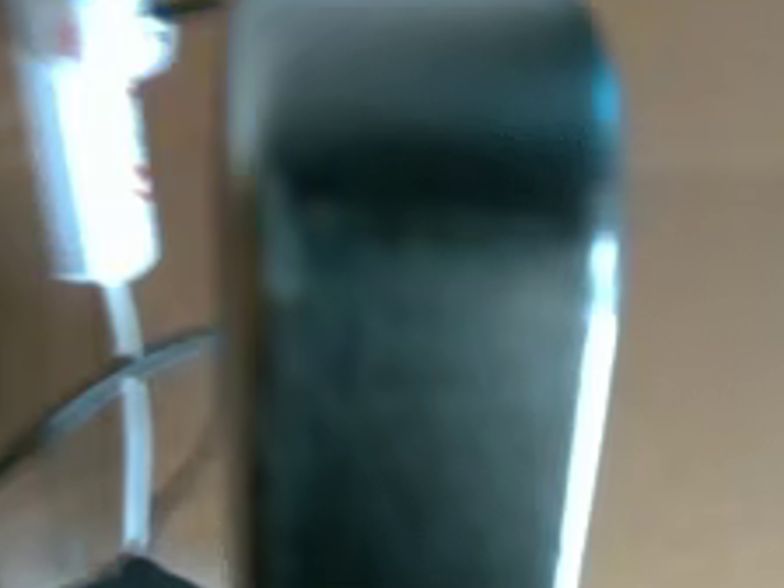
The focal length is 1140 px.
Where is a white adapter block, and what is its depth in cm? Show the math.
Pixel: (92, 43)
Endpoints: (20, 78), (174, 48)
Size in pixels = √((174 − 20)² + (78 − 48)²) = 157 px
Real size ≈ 7.7 cm
Depth = focal length × real size ÷ size in pixels = 1140 × 7.7 ÷ 157 = 55.9 cm
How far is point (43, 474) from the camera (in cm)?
58.9
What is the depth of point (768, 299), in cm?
87.3
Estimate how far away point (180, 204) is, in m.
0.70
